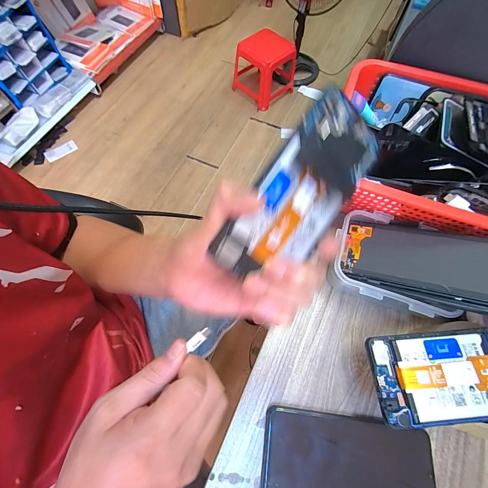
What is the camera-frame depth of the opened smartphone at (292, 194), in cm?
20.0
